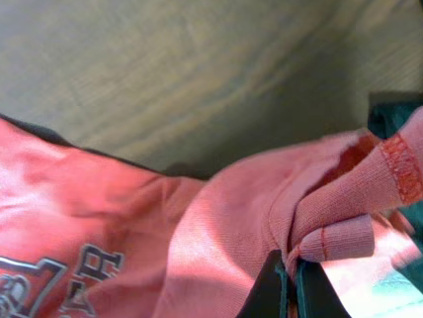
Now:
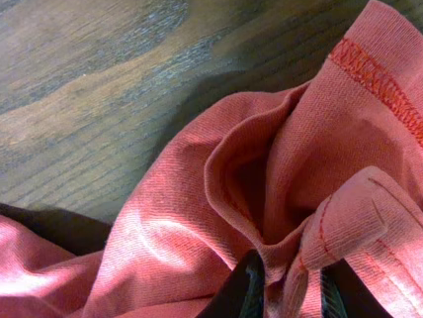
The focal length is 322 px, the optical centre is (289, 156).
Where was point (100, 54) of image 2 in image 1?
[207, 98]
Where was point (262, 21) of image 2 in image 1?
[270, 81]
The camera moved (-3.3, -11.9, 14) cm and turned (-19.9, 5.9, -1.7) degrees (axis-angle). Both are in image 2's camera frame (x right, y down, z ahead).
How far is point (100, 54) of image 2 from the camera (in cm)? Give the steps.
Same point in image 1: (207, 98)
Lens distortion: small
With the camera's turn undone = (207, 98) rotated by (19.9, -5.9, 1.7) degrees = (160, -39)
Parallax in y = -39 - 54 = -93 px
Pixels from centre = -39 - 156 = -195 px
Depth = (focal length × move down - pixels from centre × move ahead) / parallax = (322 × (-11.9) - (-195) × 14) / (-93) = (-3831.8 - (-2730)) / (-93) = -1101.8 / (-93) = 11.8 cm
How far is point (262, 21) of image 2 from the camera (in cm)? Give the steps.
Same point in image 1: (270, 81)
Lens distortion: small
With the camera's turn undone = (270, 81) rotated by (19.9, -5.9, 1.7) degrees = (235, -56)
Parallax in y = -56 - 21 = -77 px
Pixels from centre = -56 - 156 = -212 px
Depth = (focal length × move down - pixels from centre × move ahead) / parallax = (322 × (-11.9) - (-212) × 14) / (-77) = (-3831.8 - (-2968)) / (-77) = -863.8 / (-77) = 11.2 cm
